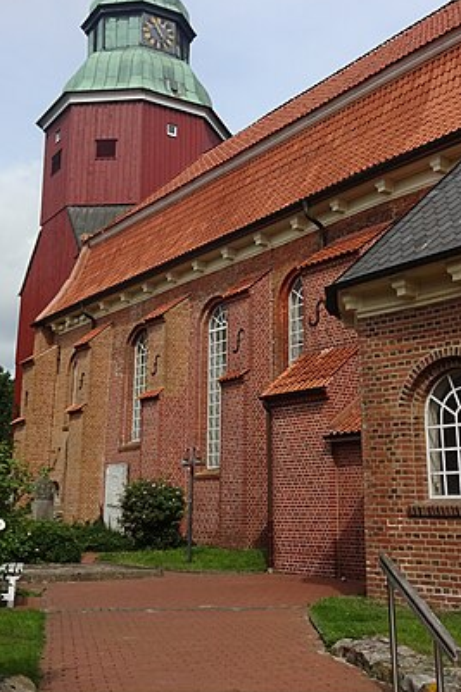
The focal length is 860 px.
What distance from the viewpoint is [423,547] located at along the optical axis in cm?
985

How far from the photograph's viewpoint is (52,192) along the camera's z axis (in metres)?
34.0

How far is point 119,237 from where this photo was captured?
28470 mm

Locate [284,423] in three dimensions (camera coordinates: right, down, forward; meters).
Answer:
(0.90, 1.30, 14.93)

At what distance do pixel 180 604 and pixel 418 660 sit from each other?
4838 millimetres

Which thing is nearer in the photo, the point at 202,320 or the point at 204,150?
the point at 202,320

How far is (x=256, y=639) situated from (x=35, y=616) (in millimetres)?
2690

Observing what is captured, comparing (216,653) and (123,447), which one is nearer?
(216,653)

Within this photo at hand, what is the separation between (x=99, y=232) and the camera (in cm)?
3037

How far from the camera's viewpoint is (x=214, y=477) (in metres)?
19.6

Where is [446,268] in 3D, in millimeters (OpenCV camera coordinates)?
(2390, -869, 9659)

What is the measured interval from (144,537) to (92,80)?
20558 millimetres

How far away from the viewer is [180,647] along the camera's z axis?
821 cm

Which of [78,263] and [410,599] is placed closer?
[410,599]

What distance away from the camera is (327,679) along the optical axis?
277 inches

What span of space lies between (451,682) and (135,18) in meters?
33.6

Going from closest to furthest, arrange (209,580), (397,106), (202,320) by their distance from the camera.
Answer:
(209,580) < (397,106) < (202,320)

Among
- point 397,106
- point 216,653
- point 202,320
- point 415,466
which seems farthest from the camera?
point 202,320

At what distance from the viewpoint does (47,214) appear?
3435 centimetres

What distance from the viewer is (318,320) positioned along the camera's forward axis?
16578 millimetres

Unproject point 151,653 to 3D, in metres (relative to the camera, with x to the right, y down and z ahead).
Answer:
(-0.71, 2.72, 7.95)

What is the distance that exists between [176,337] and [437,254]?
12.7 m

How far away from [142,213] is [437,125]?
13829 mm
